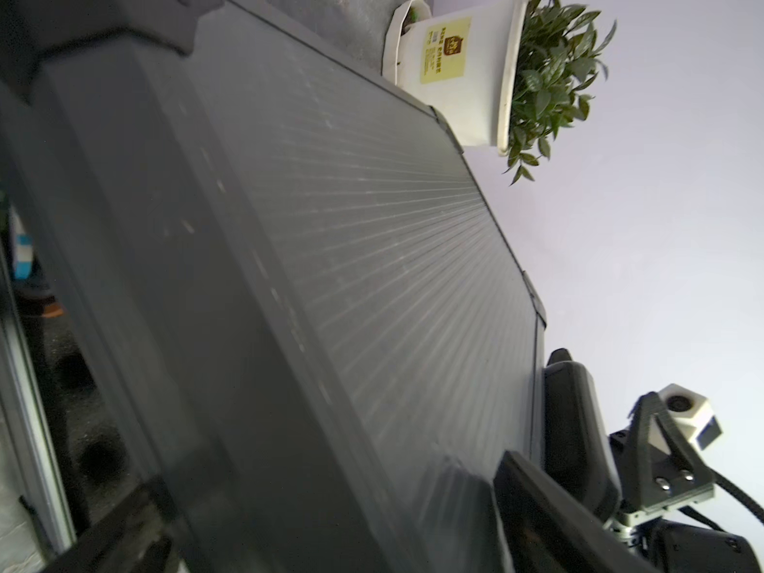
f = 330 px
1. What's the along-axis gap between the gripper tips and the smooth white pot at pixel <467, 90>?
[A] 0.353 meters [B] 0.517 meters
[A]
2. Exercise: find the lateral displacement from the fingertips to the smooth white pot at pixel <467, 90>.
[A] 0.145 meters right [B] 0.145 meters left
[A]
3. In the gripper's camera frame: up or down to point at the smooth white pot at pixel <467, 90>?
[A] up [B] down
[A]
